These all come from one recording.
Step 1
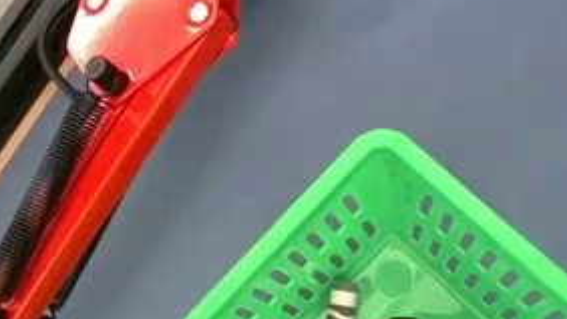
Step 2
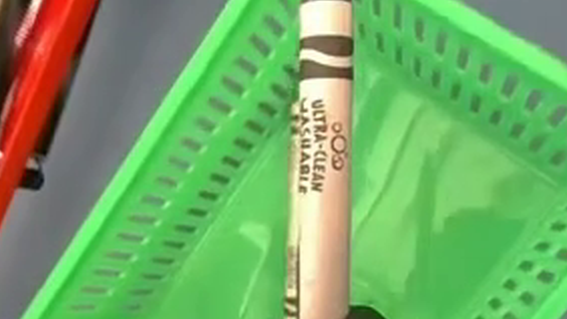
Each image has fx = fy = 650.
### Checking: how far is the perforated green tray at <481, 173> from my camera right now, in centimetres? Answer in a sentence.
The perforated green tray at <481, 173> sits 21.0 cm from the camera.

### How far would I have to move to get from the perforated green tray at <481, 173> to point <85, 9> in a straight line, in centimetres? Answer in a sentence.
In the real scene, the perforated green tray at <481, 173> and point <85, 9> are separated by 13.5 cm, point to point.

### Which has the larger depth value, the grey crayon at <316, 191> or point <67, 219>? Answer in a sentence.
As for the grey crayon at <316, 191> and point <67, 219>, the farther away is point <67, 219>.

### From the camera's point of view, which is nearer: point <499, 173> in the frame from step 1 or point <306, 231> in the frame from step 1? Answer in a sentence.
Comparing point <499, 173> in the frame from step 1 and point <306, 231> in the frame from step 1, the smaller distance from the camera belongs to point <306, 231> in the frame from step 1.

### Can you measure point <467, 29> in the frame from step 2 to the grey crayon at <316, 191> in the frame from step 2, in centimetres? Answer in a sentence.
The real-world distance between point <467, 29> in the frame from step 2 and the grey crayon at <316, 191> in the frame from step 2 is approximately 8.5 cm.

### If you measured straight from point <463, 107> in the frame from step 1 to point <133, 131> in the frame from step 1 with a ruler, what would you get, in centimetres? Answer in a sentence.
The real-world distance between point <463, 107> in the frame from step 1 and point <133, 131> in the frame from step 1 is approximately 10.8 cm.

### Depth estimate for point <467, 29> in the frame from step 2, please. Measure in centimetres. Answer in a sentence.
Point <467, 29> in the frame from step 2 is at a depth of 16.2 cm.

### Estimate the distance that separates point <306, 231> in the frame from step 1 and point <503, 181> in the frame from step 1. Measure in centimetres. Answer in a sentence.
Measured in 3D, the distance from point <306, 231> in the frame from step 1 to point <503, 181> in the frame from step 1 is 7.7 cm.

